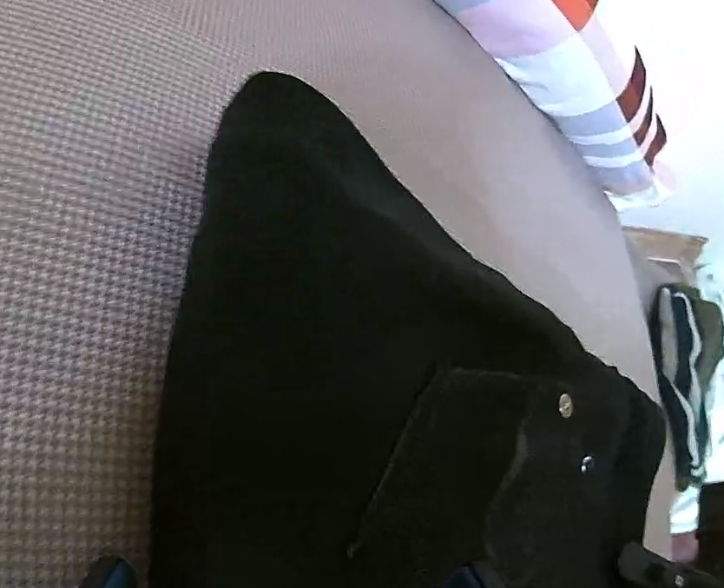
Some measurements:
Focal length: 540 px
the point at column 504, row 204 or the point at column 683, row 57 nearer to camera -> Closer: the point at column 504, row 204
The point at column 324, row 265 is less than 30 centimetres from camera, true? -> Yes.
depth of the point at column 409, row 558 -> Somewhere near 14.3 centimetres.
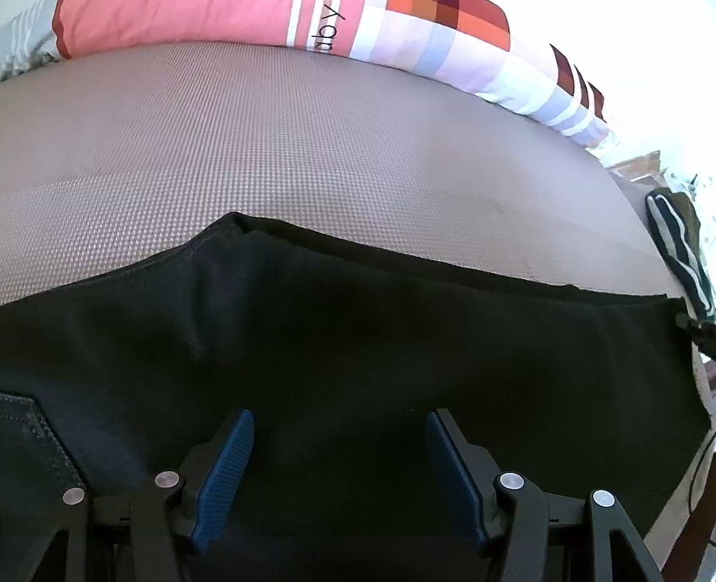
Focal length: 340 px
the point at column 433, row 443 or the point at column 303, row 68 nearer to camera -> Closer: the point at column 433, row 443
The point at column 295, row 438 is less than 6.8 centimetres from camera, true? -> No.
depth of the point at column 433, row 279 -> Somewhere near 17.6 centimetres.
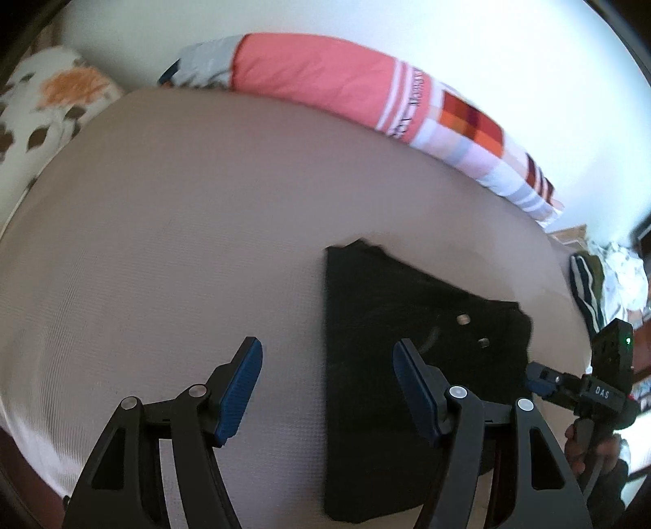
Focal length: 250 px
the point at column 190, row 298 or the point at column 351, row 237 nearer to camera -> Closer: the point at column 190, row 298
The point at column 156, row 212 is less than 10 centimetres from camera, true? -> No.
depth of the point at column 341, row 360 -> Somewhere near 18.5 centimetres.
